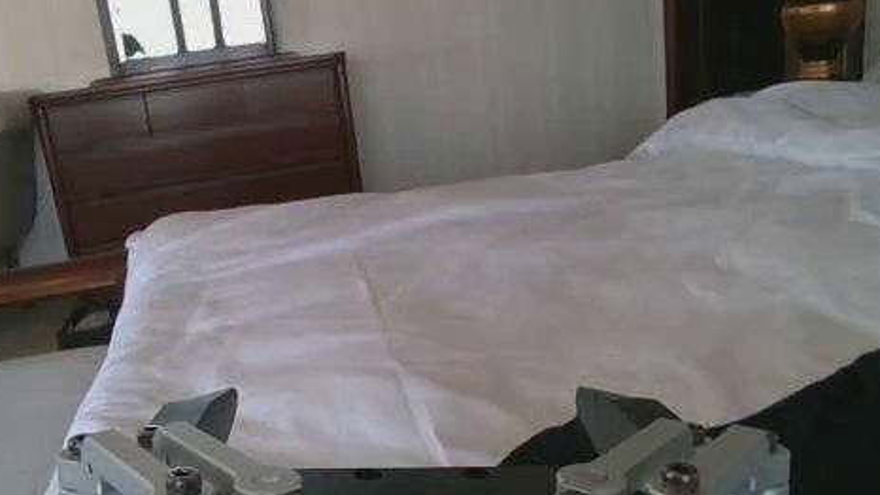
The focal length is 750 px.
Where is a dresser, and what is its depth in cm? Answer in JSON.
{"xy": [144, 148], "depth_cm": 276.4}
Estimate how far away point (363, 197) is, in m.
1.35
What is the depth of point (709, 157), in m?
1.37
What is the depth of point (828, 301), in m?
0.67
